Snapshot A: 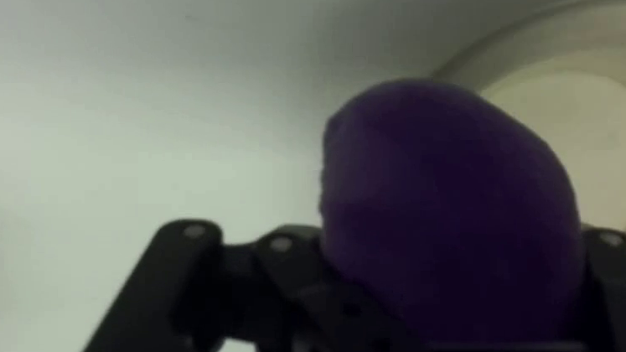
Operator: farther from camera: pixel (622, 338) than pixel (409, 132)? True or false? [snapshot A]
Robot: false
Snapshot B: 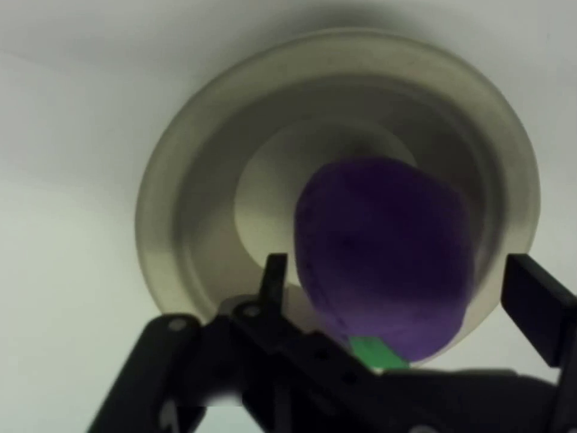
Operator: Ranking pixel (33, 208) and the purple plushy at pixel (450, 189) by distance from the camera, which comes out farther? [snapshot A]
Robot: pixel (33, 208)
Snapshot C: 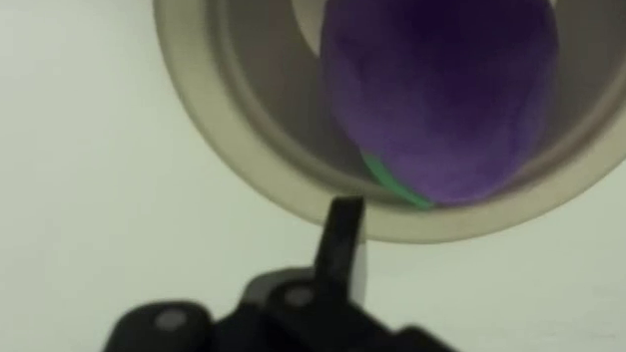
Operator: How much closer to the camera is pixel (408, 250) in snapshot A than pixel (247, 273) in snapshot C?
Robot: 18.2 cm
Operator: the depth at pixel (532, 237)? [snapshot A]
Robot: 11.8 cm
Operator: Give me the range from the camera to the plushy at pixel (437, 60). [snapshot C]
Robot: 16.1 cm
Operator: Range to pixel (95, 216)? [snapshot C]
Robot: 28.5 cm
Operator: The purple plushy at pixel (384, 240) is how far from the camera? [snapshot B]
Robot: 14.6 cm
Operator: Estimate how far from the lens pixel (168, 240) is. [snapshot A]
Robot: 12.2 cm
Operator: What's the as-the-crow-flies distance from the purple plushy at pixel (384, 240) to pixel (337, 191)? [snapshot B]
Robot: 2.4 cm
